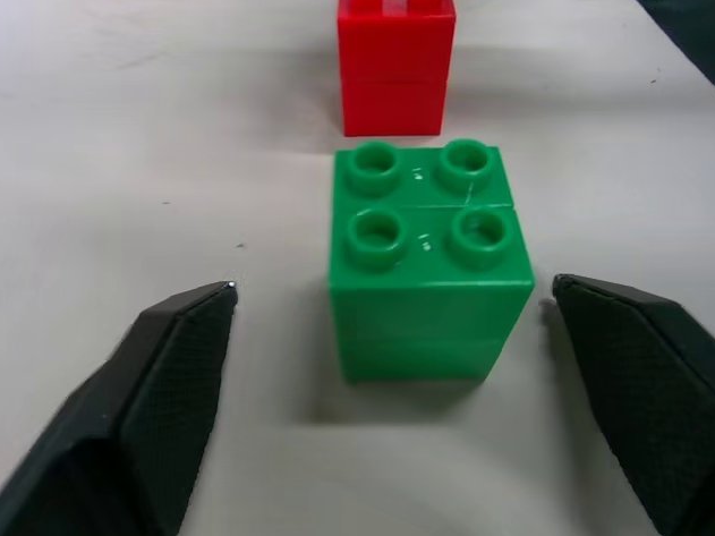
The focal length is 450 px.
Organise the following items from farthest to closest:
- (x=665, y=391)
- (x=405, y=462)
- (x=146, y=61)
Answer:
1. (x=146, y=61)
2. (x=405, y=462)
3. (x=665, y=391)

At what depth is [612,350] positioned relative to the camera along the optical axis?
0.252ft

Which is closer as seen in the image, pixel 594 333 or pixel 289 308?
pixel 594 333

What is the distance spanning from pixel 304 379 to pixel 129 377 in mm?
41

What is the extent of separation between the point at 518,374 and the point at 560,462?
0.019 metres

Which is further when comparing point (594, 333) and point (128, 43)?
point (128, 43)

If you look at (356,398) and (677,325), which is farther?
(356,398)

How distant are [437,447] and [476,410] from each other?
0.011 metres

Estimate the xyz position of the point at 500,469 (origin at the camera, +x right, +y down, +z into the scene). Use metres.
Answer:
(0.027, 0.038, 0.084)

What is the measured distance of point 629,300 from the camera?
0.245ft

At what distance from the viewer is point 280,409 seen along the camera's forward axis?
0.091m

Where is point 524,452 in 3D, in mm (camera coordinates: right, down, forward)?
(32, 36, 86)

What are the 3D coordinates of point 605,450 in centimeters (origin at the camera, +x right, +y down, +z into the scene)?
(4.8, 3.5, 8.5)

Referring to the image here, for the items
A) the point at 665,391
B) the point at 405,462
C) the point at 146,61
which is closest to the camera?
the point at 665,391

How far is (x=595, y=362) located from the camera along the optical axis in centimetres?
8.1

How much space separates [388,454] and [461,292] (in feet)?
0.121

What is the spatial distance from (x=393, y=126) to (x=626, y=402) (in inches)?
3.98

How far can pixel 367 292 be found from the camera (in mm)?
72

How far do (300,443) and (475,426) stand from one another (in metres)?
0.035

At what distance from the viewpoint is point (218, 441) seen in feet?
0.285

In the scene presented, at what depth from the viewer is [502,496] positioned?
81 mm

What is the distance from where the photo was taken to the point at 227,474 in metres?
0.083

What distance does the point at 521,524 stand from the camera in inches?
3.08
